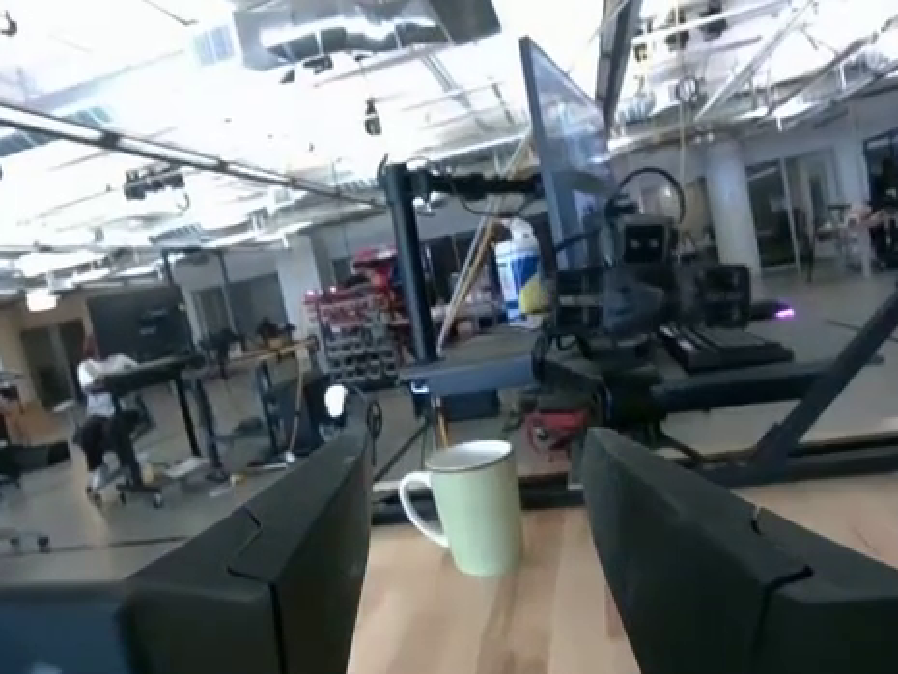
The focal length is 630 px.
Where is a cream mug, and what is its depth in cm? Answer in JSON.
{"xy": [472, 505], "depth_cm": 54.1}
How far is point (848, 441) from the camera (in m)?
0.58
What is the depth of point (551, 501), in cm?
62.8
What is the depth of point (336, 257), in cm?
447.5
